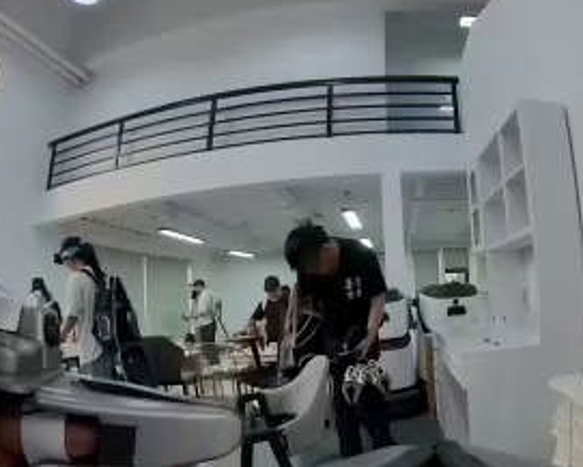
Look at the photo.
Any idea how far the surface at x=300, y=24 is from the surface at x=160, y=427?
About 528 centimeters, straight-line.
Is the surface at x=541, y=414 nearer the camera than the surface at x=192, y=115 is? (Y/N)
Y
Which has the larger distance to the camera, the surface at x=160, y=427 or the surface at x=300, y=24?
The surface at x=300, y=24 is further away.
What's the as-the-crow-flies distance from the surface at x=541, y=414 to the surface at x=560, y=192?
The distance is about 99 centimeters.
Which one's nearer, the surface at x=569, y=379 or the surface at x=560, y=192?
The surface at x=569, y=379 sits closer.
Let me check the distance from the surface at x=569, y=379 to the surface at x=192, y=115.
It comes to 488 centimeters.
